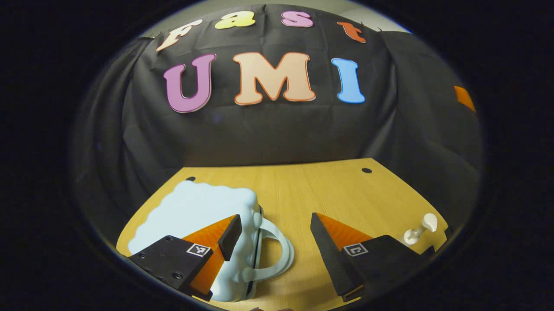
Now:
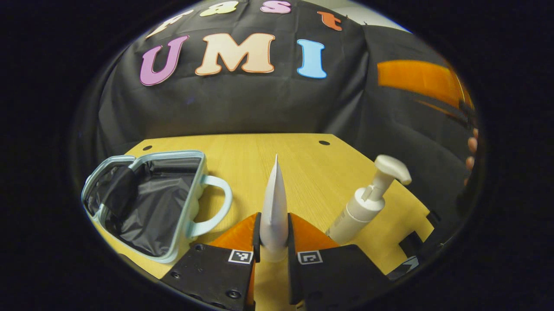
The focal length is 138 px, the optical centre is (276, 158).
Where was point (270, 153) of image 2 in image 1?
[319, 185]
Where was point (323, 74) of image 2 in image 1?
[362, 98]
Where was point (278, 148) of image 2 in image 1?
[325, 180]
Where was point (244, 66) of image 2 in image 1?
[286, 94]
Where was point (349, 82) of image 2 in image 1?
[384, 103]
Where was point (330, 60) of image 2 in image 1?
[365, 81]
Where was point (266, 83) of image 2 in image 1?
[310, 112]
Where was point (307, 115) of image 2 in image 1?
[348, 141]
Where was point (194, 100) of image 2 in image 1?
[237, 131]
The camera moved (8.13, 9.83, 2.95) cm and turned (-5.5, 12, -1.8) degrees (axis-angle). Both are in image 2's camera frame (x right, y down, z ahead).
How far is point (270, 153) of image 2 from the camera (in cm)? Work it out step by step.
Match in image 1: (319, 185)
Lens distortion: too large to triangulate
Depth by eye ≈ 47.8 cm
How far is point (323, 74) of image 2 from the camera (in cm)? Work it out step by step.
Match in image 1: (362, 98)
Lens distortion: too large to triangulate
Depth by eye ≈ 55.2 cm
